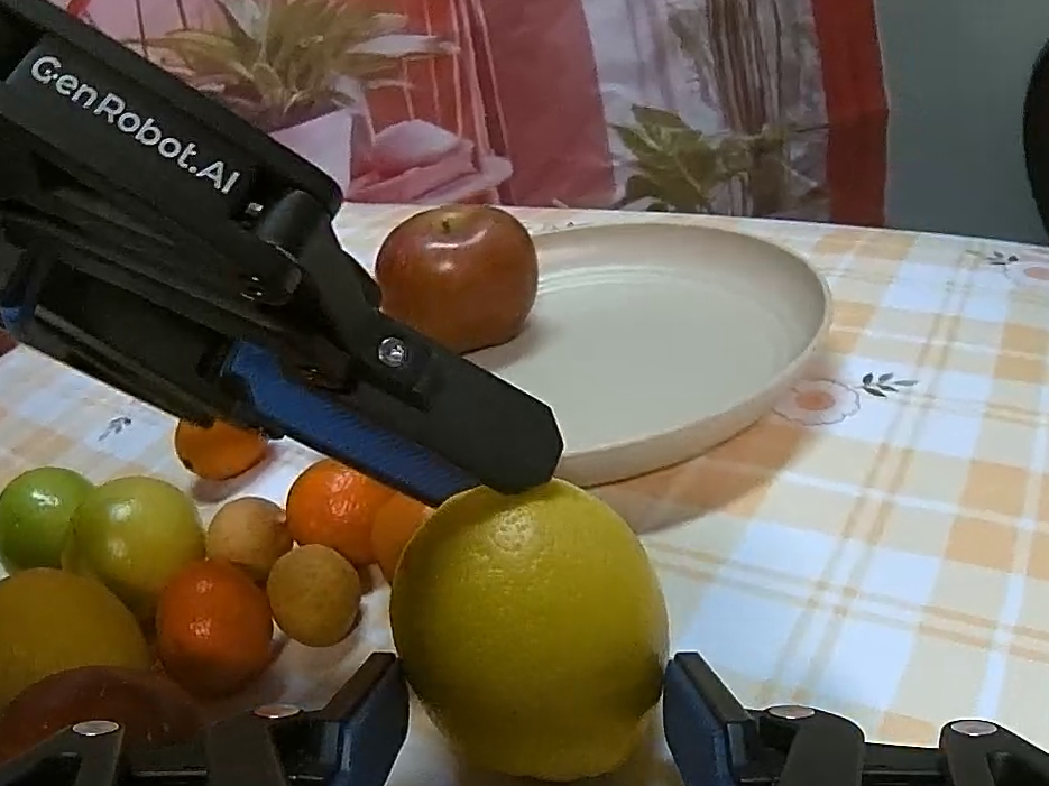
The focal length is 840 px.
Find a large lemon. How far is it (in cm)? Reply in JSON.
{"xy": [527, 615], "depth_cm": 12.8}
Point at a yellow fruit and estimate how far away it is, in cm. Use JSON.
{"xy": [35, 625], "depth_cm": 17.3}
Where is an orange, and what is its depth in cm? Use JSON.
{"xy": [215, 629], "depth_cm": 20.0}
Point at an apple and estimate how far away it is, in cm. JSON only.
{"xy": [459, 270], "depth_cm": 31.4}
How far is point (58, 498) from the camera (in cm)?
24.9
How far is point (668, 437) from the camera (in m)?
0.231
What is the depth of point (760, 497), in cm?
24.1
